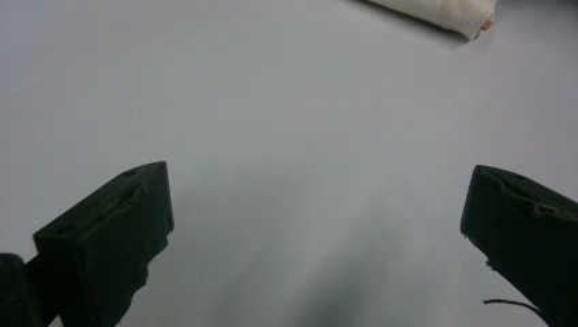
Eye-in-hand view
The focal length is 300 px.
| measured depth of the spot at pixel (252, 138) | 17.3 centimeters |
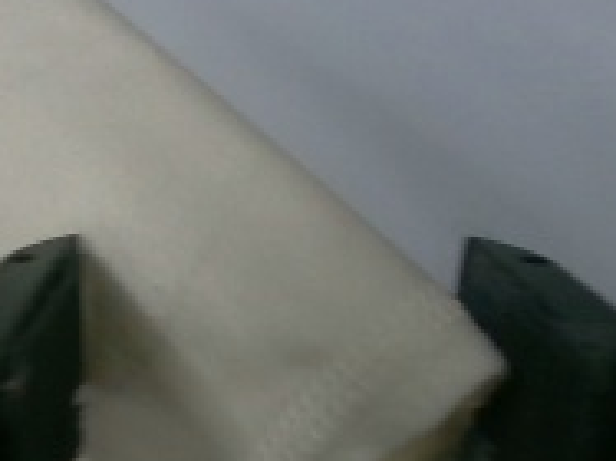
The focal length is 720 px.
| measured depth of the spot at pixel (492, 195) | 12.0 centimeters |
